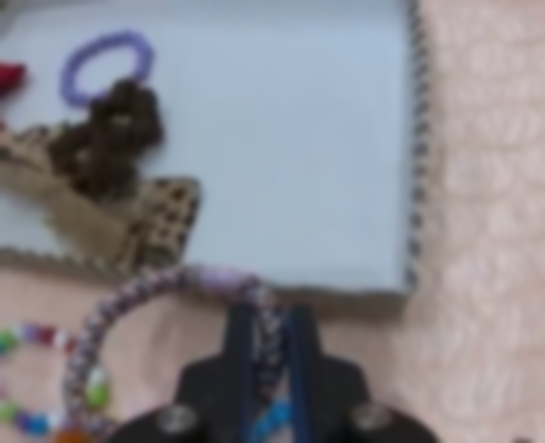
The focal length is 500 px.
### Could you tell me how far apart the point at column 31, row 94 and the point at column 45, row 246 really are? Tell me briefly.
Approximately 0.126 meters.

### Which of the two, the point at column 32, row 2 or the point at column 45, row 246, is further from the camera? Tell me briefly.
Farther: the point at column 32, row 2

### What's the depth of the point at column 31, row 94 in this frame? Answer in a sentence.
I'd say 0.311 meters.

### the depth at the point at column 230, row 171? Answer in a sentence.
The camera is 0.257 meters from the point at column 230, row 171.

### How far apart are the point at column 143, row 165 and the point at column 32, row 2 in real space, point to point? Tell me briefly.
roughly 0.215 meters

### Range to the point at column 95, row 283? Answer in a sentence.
It's roughly 0.233 meters from the lens.

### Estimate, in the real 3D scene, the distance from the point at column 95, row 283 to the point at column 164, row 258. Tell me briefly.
Approximately 0.039 meters.

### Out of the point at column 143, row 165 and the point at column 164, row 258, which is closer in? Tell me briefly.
Looks like the point at column 164, row 258.

